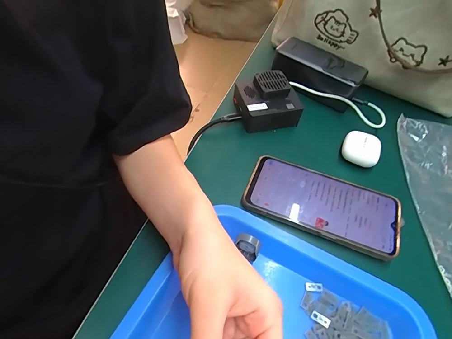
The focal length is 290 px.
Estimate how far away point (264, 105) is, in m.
0.368
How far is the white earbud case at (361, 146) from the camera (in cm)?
36.9
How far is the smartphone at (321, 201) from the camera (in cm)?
32.2
